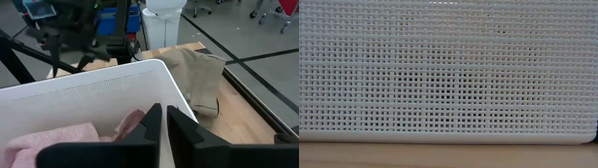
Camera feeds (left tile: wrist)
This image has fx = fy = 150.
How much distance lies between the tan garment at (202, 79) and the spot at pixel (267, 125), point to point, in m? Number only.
0.214

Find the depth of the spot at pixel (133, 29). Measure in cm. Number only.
197.0

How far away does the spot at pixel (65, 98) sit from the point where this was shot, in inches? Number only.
12.2

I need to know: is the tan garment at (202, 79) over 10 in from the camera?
yes

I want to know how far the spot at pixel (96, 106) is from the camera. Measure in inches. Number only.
13.4

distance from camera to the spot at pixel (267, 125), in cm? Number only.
41.7

